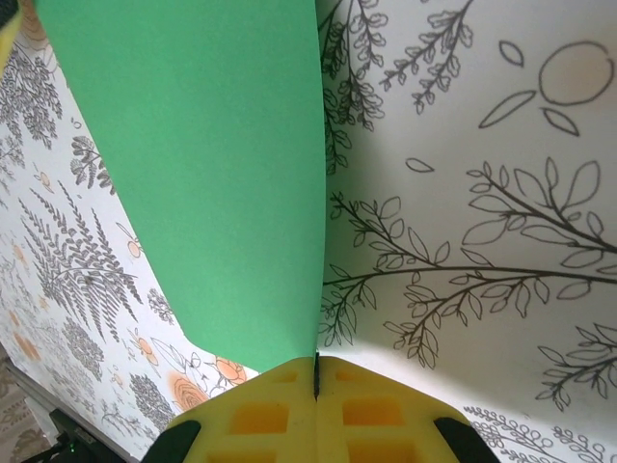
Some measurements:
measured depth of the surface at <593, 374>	7 centimeters
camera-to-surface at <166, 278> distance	15 centimeters
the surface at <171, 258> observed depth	14 centimeters
